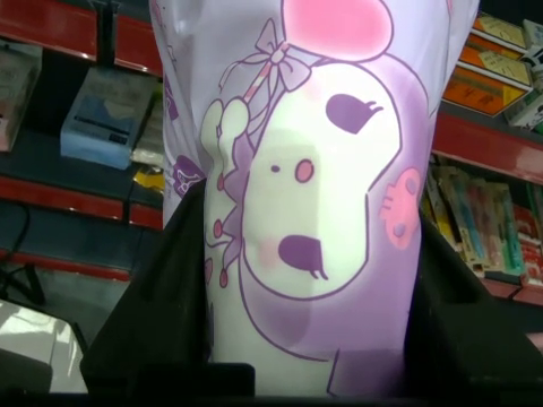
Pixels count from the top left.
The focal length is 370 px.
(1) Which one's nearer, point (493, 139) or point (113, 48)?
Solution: Point (113, 48) is closest.
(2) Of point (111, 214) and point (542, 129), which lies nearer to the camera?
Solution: That's point (542, 129).
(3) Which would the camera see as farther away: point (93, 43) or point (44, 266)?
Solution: Point (44, 266) is more distant.
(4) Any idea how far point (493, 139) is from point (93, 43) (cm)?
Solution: Approximately 39.5 cm.
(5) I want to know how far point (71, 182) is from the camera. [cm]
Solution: Approximately 65.3 cm.
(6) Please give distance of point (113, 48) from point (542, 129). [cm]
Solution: It comes to 42.8 cm.
